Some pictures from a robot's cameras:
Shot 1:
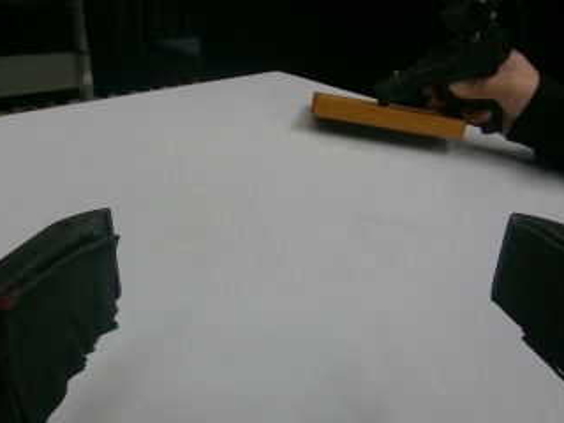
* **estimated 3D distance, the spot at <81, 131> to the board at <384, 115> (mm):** 318
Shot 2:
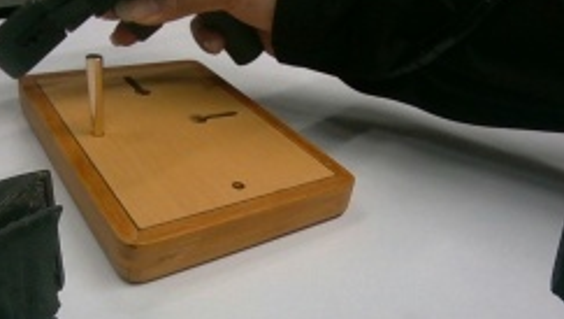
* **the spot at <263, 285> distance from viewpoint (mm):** 201
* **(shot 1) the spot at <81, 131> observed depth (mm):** 364
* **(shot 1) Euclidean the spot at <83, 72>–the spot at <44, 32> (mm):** 185
